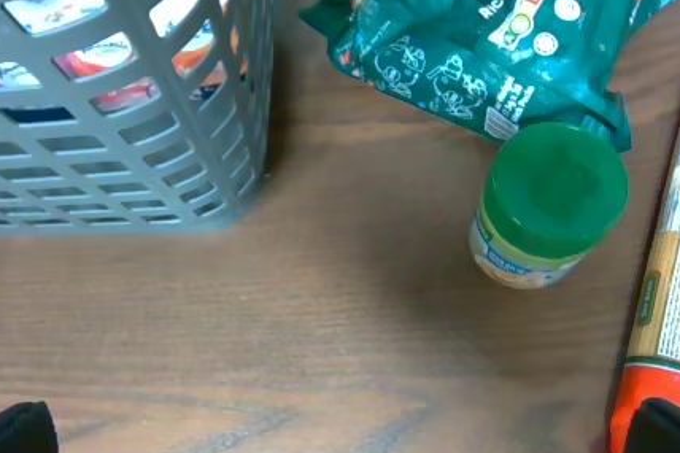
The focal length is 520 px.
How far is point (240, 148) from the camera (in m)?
0.27
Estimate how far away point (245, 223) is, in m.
0.35
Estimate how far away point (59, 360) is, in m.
0.32
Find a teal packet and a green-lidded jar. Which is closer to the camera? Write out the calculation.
Teal packet: pixel (488, 46), depth ≈ 29.2 cm
Green-lidded jar: pixel (556, 189), depth ≈ 24.9 cm
Comparison: 24.9 < 29.2
Closer: green-lidded jar
